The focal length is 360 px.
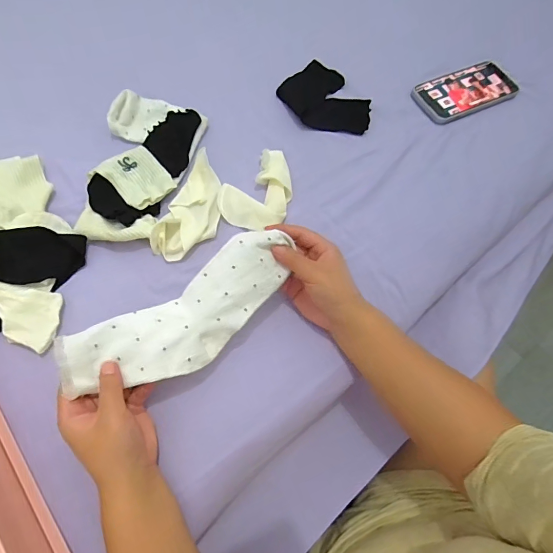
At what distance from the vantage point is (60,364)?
0.32m

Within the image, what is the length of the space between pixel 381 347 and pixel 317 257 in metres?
0.11

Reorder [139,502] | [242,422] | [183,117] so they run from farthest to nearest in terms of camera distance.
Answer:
[183,117] → [242,422] → [139,502]

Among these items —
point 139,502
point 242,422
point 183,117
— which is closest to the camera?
point 139,502

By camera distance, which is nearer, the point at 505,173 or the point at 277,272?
the point at 277,272

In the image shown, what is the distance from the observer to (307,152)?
0.50 m

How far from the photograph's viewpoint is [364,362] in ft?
1.27

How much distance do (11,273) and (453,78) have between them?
0.67m

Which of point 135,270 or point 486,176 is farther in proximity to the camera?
point 486,176

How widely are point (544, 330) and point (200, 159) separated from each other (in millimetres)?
952

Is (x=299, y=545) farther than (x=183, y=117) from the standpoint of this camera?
No

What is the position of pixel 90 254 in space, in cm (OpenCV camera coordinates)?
(-22.3, -2.6, 43.6)

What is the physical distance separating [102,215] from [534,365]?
103.0 centimetres

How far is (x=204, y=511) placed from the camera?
1.188 ft

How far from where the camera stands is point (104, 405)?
314 mm

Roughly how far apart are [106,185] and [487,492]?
20.31 inches

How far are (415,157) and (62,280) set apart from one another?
1.545ft

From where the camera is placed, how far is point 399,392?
372 millimetres

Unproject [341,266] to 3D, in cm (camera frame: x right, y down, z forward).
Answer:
(7.0, -1.1, 39.1)

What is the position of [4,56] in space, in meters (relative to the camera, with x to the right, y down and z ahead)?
(-0.448, -0.362, 0.598)

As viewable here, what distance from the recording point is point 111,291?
0.42 metres

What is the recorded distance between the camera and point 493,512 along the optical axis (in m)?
0.30

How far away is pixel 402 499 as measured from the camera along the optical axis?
17.73 inches
